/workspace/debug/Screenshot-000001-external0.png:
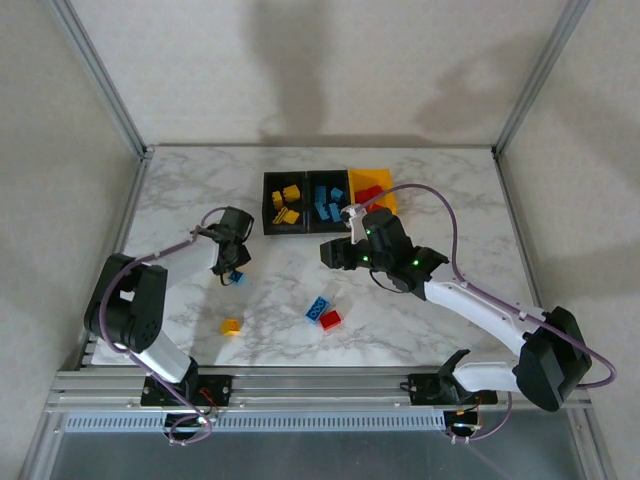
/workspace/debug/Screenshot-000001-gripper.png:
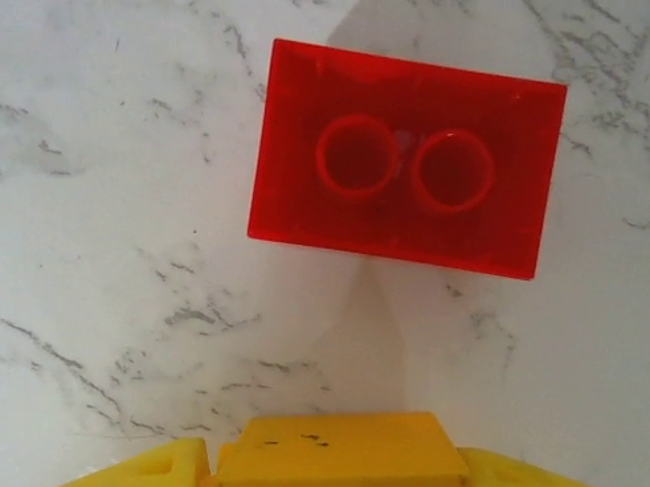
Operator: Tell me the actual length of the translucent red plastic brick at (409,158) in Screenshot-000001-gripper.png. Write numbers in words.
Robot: Five centimetres.
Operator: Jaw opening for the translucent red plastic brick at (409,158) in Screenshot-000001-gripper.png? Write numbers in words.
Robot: Three centimetres.
